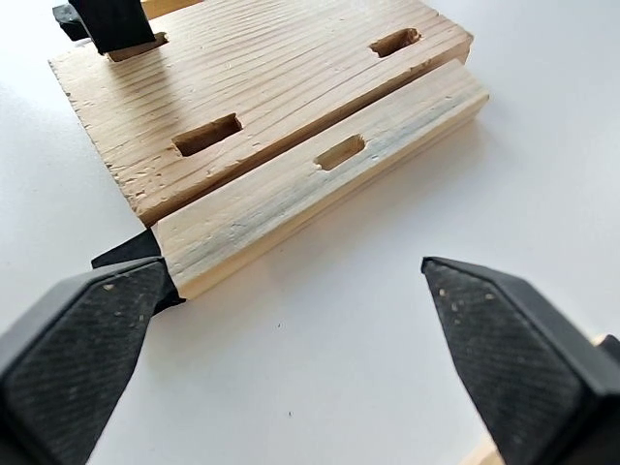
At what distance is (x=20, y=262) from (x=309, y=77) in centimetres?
17.3

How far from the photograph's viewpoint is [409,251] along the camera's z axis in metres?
0.148

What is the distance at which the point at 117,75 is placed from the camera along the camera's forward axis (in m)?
0.159

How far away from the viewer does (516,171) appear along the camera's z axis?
171 mm

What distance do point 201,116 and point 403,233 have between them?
11.9 centimetres

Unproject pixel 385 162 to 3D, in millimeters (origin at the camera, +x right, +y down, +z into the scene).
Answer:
(41, -44, 151)

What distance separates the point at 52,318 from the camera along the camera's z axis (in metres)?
0.057

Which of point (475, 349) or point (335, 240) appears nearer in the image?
point (475, 349)

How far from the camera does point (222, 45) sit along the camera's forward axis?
0.172 metres

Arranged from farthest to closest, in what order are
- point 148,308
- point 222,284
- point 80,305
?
point 222,284 > point 148,308 > point 80,305

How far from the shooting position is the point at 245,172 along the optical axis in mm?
144

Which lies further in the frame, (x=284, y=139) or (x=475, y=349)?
(x=284, y=139)

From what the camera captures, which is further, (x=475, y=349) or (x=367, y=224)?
(x=367, y=224)

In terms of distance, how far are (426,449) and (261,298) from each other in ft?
0.292

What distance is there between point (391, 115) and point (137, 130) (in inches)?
5.13

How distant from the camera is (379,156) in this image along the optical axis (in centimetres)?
14.9

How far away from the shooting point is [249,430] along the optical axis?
11.4 cm

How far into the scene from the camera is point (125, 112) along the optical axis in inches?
5.84

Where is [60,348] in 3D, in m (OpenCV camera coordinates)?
(-0.047, 0.019, 0.057)

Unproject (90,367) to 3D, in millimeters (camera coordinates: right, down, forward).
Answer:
(-46, 26, 64)

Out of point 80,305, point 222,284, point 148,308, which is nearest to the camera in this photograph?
point 80,305

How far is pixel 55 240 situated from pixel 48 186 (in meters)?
0.036

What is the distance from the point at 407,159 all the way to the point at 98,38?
6.96 inches
